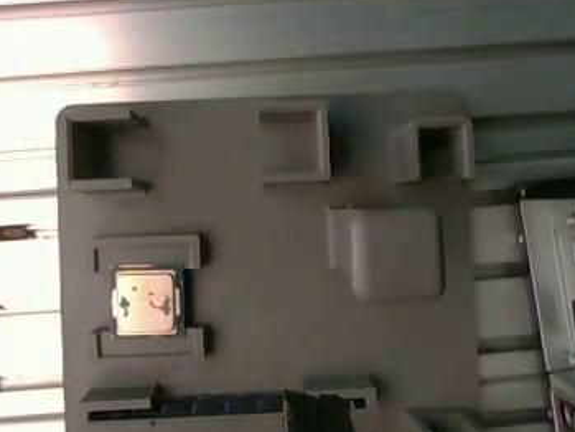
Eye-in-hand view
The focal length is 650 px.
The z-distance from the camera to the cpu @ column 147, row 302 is 33.0 cm.
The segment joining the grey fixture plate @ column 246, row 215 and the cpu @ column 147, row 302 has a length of 6.7 cm.
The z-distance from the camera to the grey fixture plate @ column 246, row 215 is 34.4 cm.
